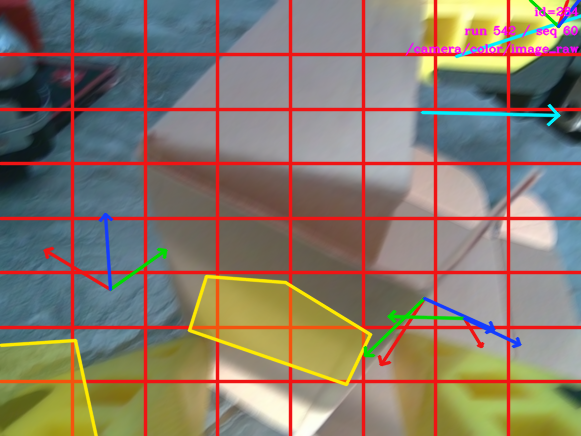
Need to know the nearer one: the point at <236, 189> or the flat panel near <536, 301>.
the point at <236, 189>

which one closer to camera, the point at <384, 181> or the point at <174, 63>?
the point at <384, 181>

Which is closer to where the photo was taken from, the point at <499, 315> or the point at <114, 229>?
the point at <114, 229>

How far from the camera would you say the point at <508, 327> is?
18.9 centimetres

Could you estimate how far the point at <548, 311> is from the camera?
20.7 centimetres

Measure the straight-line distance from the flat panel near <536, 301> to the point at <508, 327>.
3.5 centimetres

